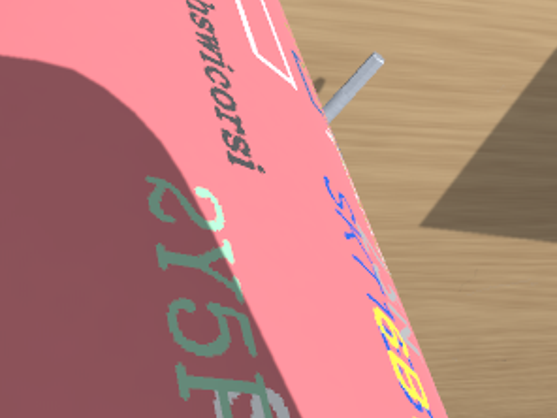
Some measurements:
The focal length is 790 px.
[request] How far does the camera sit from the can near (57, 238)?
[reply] ~2.5 centimeters.
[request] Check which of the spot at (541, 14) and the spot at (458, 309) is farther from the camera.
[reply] The spot at (458, 309).
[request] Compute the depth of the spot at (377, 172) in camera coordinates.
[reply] ~20.1 centimeters.
